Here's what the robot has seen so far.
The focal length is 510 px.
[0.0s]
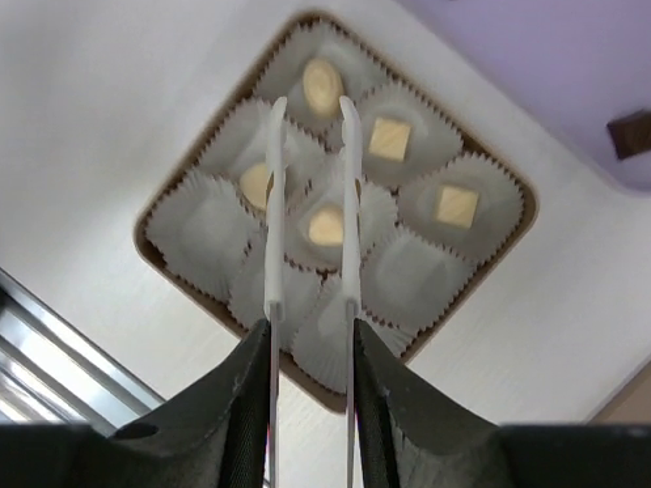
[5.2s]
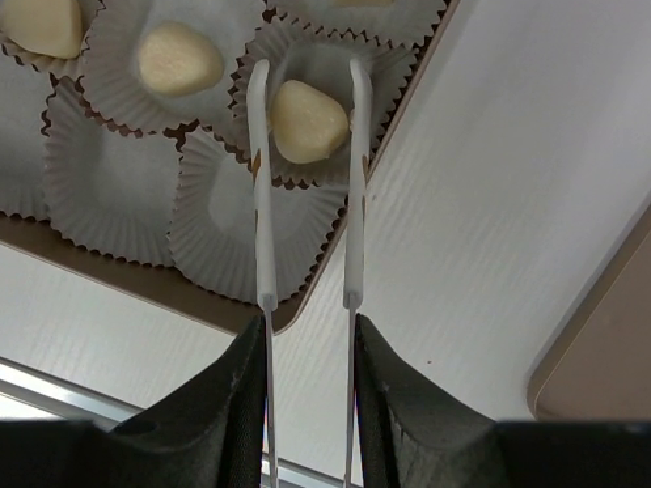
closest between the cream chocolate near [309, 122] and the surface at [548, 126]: The cream chocolate near [309, 122]
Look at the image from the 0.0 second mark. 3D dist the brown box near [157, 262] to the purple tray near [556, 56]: 29cm
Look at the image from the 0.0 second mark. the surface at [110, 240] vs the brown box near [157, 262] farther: The surface at [110, 240]
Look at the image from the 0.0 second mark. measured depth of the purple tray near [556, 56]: 34cm
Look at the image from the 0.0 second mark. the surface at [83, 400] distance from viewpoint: 38cm
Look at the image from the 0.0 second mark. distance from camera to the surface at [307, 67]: 33cm
